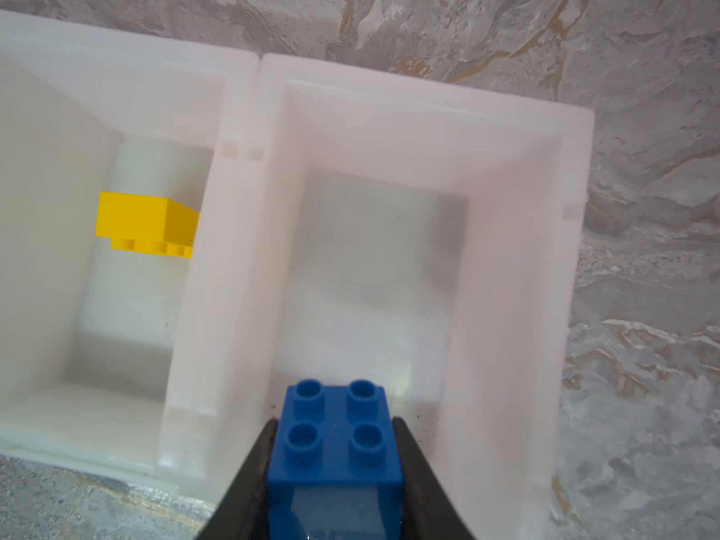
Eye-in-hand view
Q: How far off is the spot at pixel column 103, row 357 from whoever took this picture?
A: around 6.6 inches
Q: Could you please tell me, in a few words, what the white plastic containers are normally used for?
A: Storing or sorting small items.
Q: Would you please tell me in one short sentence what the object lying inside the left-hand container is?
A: It is a yellow toy building brick.
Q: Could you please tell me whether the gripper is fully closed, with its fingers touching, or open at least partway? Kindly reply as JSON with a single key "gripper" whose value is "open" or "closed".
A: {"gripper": "open"}
